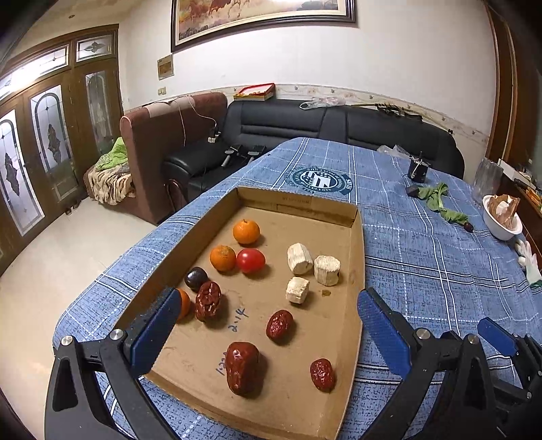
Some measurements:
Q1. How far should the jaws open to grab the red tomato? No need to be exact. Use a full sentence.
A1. To fit around the red tomato, the fingers should spread 3 cm.

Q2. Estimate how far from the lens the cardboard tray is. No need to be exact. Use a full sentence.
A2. From where the picture was taken, the cardboard tray is about 32 cm away.

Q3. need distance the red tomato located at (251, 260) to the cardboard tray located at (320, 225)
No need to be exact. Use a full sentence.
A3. The 3D distance between the red tomato located at (251, 260) and the cardboard tray located at (320, 225) comes to 14 cm.

